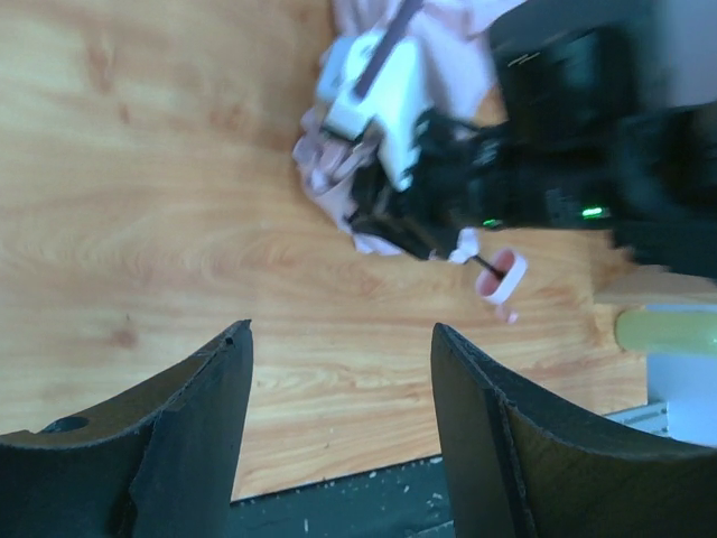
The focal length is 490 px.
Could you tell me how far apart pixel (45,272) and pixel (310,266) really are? 181 millimetres
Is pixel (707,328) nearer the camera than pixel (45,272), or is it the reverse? Pixel (45,272)
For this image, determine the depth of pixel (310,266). 384 millimetres
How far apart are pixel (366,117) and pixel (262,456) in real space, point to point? 251 millimetres
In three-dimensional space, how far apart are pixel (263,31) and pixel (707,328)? 621 millimetres
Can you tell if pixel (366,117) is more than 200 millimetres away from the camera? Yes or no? Yes
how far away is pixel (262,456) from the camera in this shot 352 millimetres
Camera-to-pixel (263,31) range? 368 millimetres
